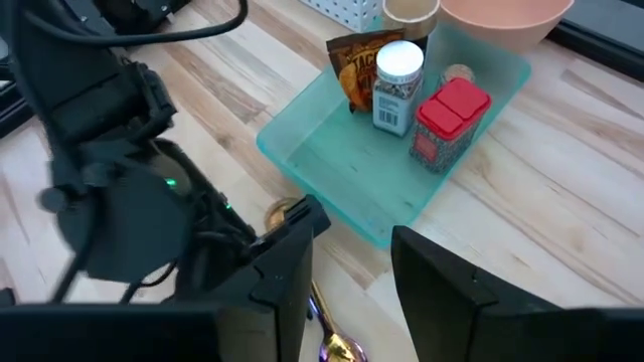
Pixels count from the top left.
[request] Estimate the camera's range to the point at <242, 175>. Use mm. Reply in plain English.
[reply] The distance between the lens and the point at <242, 175> is 417 millimetres.
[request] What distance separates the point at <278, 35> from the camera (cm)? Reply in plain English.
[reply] The z-distance from the camera to the point at <278, 35> is 51.0 centimetres.
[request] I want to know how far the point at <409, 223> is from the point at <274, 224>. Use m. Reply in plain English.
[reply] From the point at <409, 223> to the point at <274, 224> it is 0.150 metres.
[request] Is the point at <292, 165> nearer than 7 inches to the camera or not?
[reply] No
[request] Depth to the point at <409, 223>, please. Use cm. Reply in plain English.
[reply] The distance between the lens and the point at <409, 223> is 36.0 centimetres.
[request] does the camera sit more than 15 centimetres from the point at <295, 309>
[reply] No
